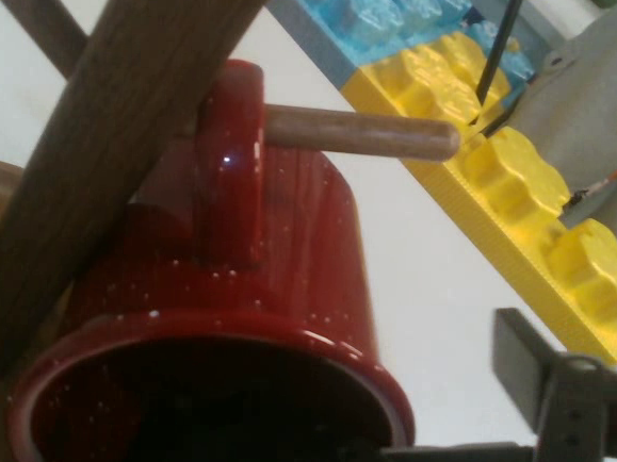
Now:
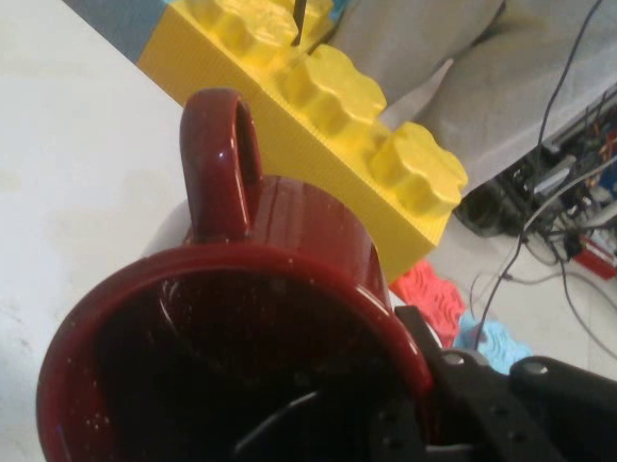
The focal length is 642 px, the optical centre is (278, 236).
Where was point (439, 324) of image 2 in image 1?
hidden
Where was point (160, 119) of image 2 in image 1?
[386, 177]
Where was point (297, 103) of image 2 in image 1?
[478, 183]
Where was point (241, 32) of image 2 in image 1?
[429, 103]
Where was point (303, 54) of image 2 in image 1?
[478, 134]
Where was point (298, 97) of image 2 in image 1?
[480, 177]
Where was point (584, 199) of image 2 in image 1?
out of view
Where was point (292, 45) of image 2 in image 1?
[470, 123]
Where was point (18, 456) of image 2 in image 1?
out of view
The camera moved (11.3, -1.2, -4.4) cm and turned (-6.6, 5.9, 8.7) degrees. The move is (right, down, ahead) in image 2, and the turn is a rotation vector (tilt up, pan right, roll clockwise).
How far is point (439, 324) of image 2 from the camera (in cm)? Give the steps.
Same point in image 1: hidden, so can't triangulate
Depth by eye ≈ 93.2 cm
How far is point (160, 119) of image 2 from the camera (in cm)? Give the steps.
Same point in image 1: (386, 177)
Lens distortion: small
Without the rotation = (386, 177) rotated by (6.6, -5.9, -8.7) degrees = (305, 92)
Parallax in x = 305 − 160 = 145 px
Pixels from centre = 305 − 278 = 27 px
Depth = (focal length × move right − pixels from centre × move ahead) ÷ parallax = (642 × 11.3 − 27 × (-4.4)) ÷ 145 = (7254.6 − (-118.8)) ÷ 145 = 7373.4 ÷ 145 = 50.9 cm
